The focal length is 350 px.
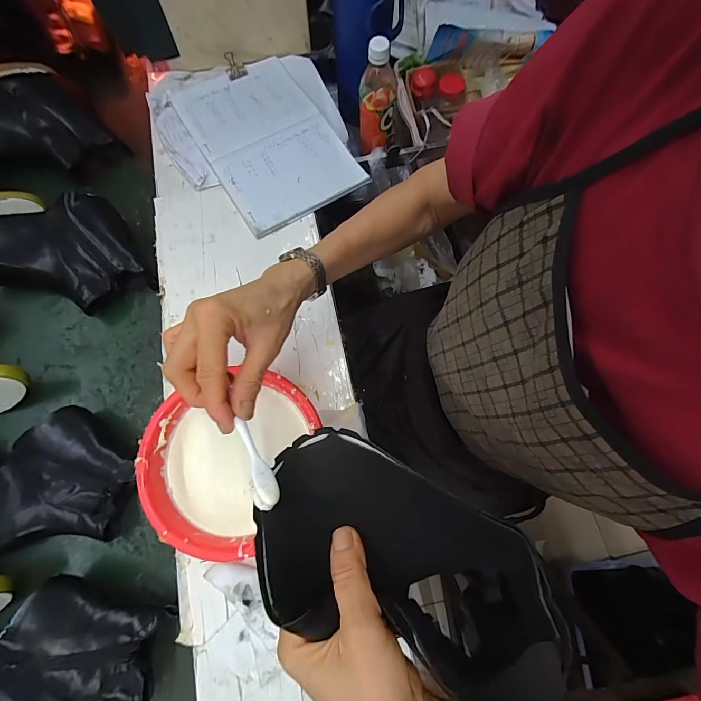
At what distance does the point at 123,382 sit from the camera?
0.500 metres

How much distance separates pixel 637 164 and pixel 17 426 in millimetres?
702

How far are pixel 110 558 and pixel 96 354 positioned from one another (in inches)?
10.74

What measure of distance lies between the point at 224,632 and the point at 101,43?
0.947 meters

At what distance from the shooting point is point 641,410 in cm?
19.6

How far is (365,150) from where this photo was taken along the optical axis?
0.664 m

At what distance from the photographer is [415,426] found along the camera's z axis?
1.664ft

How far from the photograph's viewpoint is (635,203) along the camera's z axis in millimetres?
183

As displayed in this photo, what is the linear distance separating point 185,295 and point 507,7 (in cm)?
78.6

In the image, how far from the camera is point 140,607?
40.0 centimetres

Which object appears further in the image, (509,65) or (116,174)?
(509,65)

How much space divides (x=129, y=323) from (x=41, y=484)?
23.0 centimetres

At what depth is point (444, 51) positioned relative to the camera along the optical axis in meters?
0.633

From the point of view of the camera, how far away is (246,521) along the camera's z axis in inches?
14.85

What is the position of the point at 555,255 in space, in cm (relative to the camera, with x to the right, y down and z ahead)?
(12.6, -5.9, 21.6)

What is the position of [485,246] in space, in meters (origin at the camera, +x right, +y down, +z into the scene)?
(0.105, -0.081, 0.273)

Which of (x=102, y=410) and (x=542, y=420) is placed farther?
(x=102, y=410)

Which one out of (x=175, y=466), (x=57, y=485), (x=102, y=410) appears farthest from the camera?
(x=102, y=410)

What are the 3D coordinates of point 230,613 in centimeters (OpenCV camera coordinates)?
(-13.2, 28.9, 38.8)

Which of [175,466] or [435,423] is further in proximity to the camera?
[435,423]

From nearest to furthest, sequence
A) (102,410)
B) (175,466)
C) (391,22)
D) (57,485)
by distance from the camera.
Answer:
(175,466)
(57,485)
(102,410)
(391,22)

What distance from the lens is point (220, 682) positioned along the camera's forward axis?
14.65 inches

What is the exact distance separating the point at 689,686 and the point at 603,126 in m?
0.681
